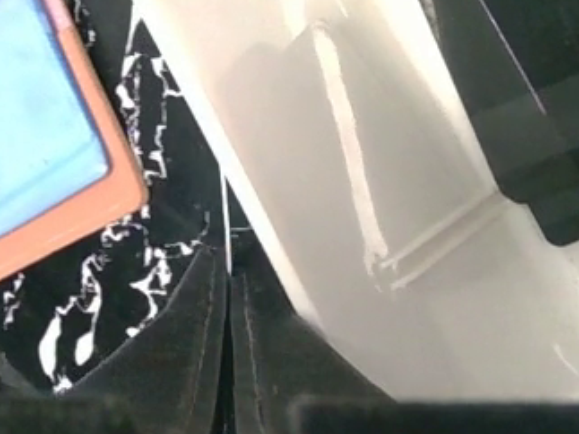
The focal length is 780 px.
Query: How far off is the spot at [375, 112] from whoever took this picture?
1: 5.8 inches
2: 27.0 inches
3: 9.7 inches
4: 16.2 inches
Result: 1
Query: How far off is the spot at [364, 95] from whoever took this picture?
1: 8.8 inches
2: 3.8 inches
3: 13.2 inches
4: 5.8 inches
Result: 4
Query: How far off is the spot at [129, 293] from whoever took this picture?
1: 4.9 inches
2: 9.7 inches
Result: 2
